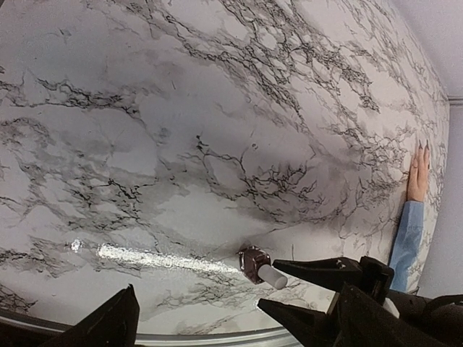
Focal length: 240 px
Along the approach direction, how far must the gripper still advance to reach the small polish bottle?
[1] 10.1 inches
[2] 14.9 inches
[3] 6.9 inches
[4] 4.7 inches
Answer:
[4]
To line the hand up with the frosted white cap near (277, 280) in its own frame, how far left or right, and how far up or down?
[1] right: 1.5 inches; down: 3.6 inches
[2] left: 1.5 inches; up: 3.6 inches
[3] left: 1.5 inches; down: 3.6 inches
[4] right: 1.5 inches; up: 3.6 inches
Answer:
[1]
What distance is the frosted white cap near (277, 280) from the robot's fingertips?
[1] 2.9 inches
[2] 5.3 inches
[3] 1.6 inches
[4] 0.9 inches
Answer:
[2]
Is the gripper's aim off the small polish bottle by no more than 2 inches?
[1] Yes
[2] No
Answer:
[2]
